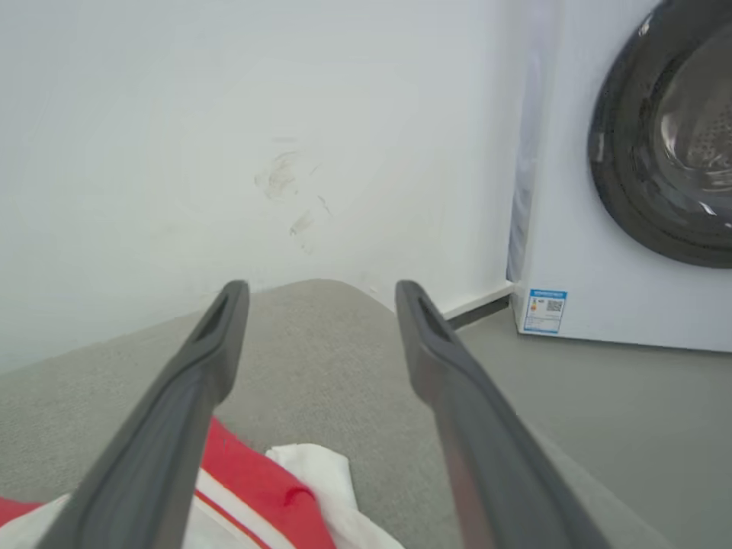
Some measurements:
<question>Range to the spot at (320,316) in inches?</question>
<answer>16.4</answer>
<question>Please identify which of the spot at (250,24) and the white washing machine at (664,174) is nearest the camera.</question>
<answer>spot at (250,24)</answer>
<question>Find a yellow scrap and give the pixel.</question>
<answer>can't see any yellow scrap</answer>
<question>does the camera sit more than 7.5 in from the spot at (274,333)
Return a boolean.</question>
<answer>true</answer>
